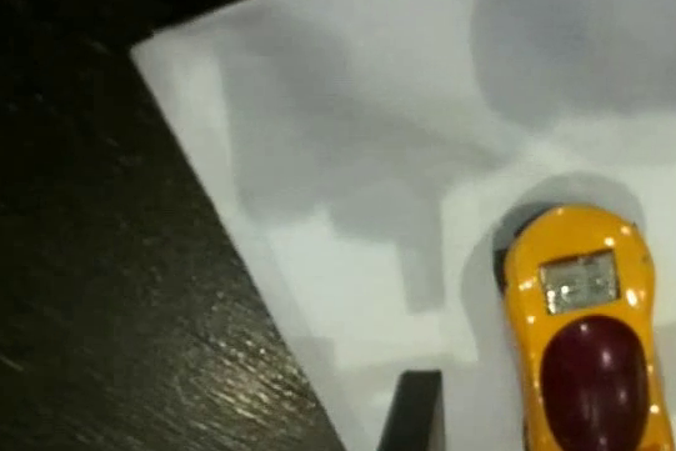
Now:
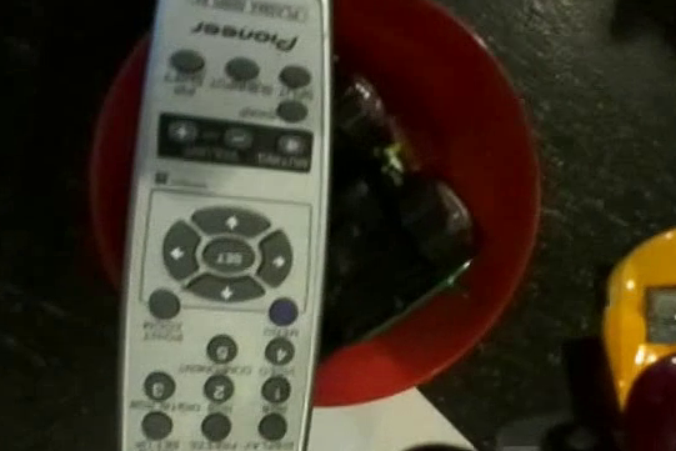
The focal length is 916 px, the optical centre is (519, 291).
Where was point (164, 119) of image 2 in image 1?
out of view
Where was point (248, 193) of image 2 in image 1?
out of view
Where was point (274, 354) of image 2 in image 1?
out of view
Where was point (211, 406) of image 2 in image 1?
out of view
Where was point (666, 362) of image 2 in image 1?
moved
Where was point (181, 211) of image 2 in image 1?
out of view
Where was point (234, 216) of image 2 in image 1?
out of view
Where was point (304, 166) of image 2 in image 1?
out of view
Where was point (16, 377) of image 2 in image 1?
out of view
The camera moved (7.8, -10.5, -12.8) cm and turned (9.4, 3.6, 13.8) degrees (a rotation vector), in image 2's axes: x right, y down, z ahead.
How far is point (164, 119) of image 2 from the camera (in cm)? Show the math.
Match in image 1: out of view, so can't triangulate
Estimated depth ≈ 21.1 cm
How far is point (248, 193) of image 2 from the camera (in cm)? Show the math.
Match in image 1: out of view, so can't triangulate
Estimated depth ≈ 22.1 cm
